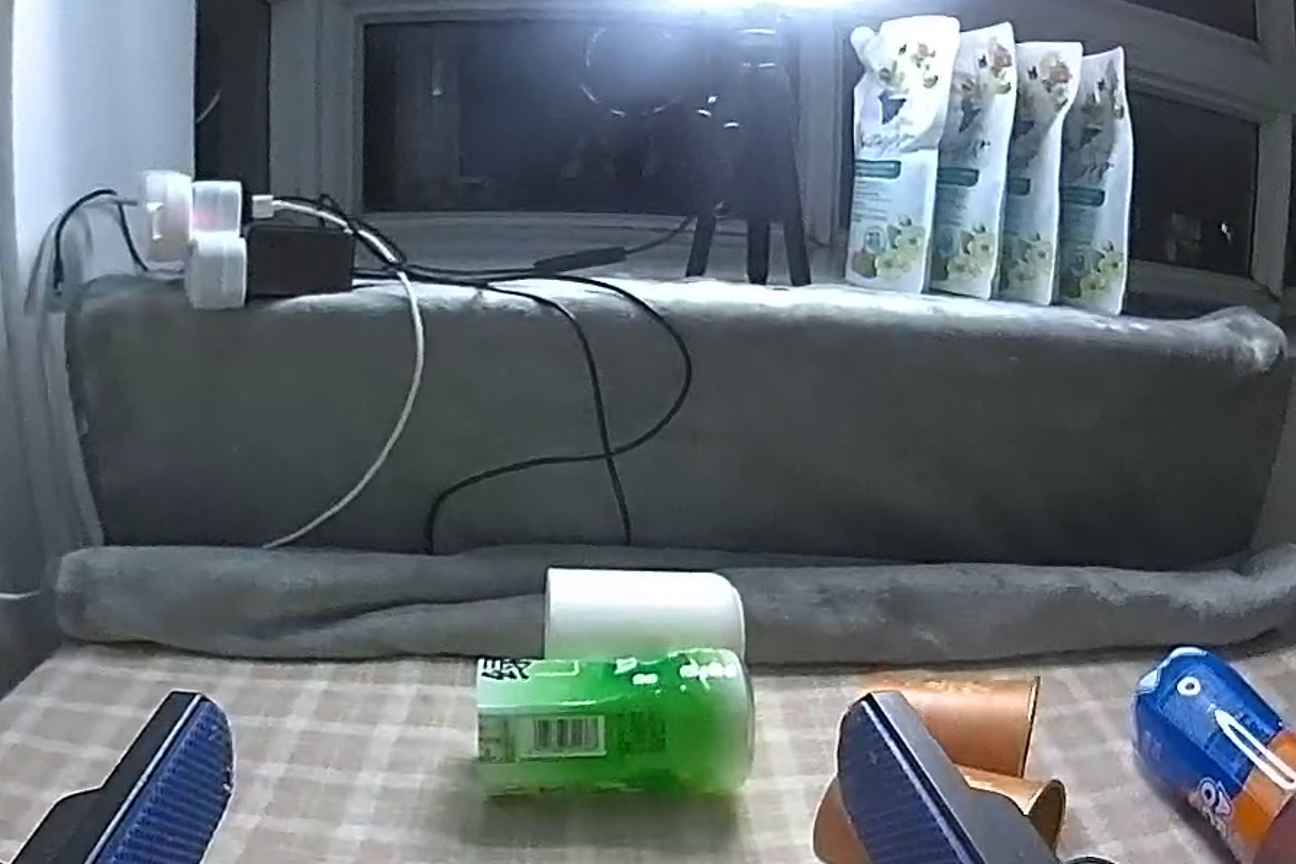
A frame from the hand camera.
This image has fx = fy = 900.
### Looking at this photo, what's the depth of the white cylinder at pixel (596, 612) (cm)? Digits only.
42.1

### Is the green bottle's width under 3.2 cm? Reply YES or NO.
NO.

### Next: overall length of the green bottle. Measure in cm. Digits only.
11.4

